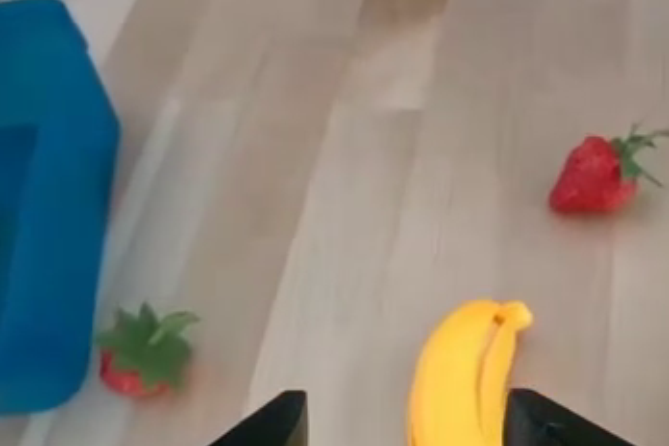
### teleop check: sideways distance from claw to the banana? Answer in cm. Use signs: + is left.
-3.2

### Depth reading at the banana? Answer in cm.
20.9

